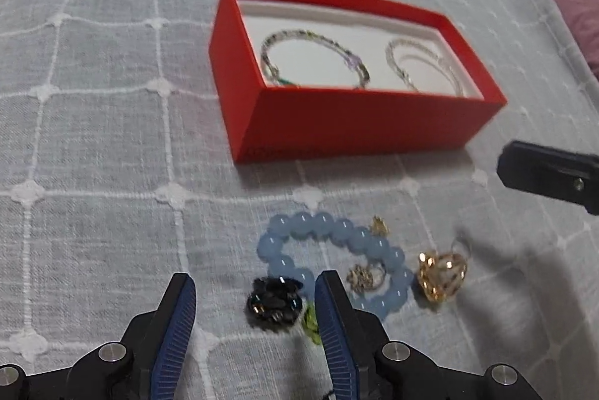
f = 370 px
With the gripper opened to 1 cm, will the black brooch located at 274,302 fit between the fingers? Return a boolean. false
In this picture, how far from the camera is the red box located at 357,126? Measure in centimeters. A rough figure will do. 19
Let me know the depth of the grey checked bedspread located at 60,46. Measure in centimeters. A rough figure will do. 20
